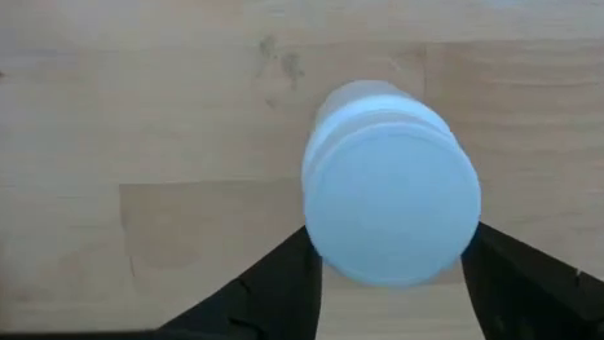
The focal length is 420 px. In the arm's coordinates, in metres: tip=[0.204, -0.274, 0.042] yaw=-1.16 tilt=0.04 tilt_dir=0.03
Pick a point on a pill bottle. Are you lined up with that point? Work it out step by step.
Pill bottle: at (392, 198)
Where the gripper would land: (388, 234)
Offset right in the image ≈ -0.002 m
Offset up in the image ≈ 0.018 m
Image right, in the arm's axes = (cos(yaw), sin(yaw)) = (cos(-1.16), sin(-1.16)) = (0.399, -0.917)
Image up, in the arm's axes = (-sin(yaw), cos(yaw)) = (0.917, 0.399)
Move = offset right × image right + offset up × image up = -0.002 × (0.399, -0.917) + 0.018 × (0.917, 0.399) = (0.016, 0.009) m
Goal = tip + move = (0.204, -0.274) + (0.016, 0.009) = (0.220, -0.265) m
Length of the move = √(0.016² + 0.009²) = 0.018 m
Lined up (within 0.02 m)? 0.018 < 0.02, so yes
